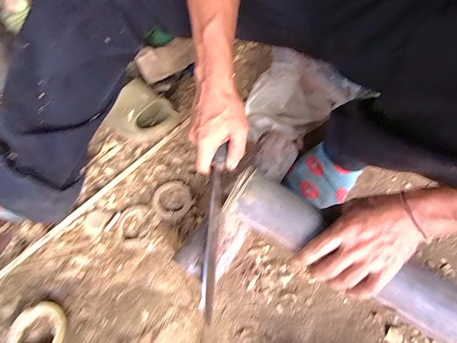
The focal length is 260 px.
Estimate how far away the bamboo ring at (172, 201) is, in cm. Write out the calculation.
Edges: (172, 180), (172, 222)
Real size ≈ 7.4 cm
Size in pixels = 222 − 180 = 42 px
Distance from the camera = focal length × real size ÷ size in pixels = 260 × 7.4 ÷ 42 = 45.8 cm
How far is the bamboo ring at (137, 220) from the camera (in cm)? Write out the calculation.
Edges: (135, 204), (135, 239)
Real size ≈ 5.8 cm
Size in pixels = 239 − 204 = 35 px
Distance from the camera = focal length × real size ÷ size in pixels = 260 × 5.8 ÷ 35 = 43.1 cm
